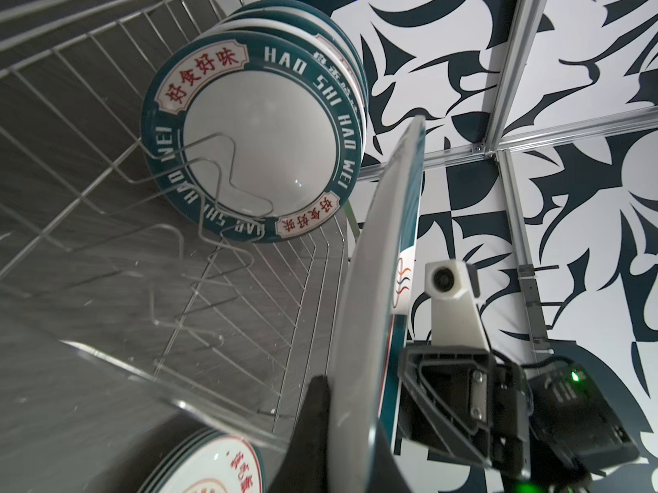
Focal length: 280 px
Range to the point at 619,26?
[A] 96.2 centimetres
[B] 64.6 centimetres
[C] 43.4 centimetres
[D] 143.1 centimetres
C
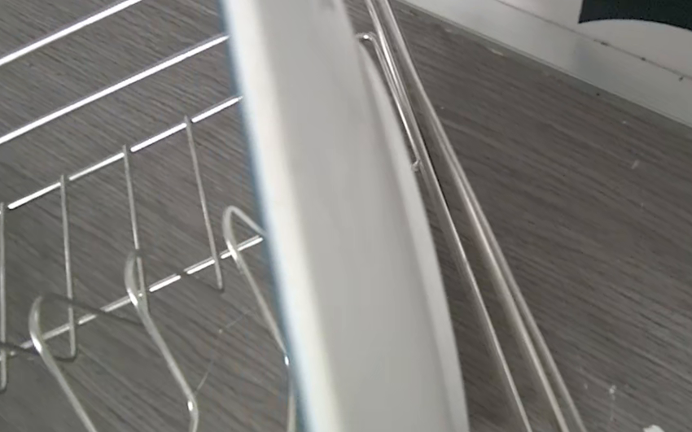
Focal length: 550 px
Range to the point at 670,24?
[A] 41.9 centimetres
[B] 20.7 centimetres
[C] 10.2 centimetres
B
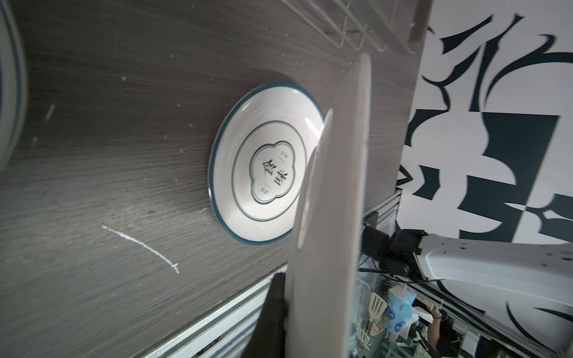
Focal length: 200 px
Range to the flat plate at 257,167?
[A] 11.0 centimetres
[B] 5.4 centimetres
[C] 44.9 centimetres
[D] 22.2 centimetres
D
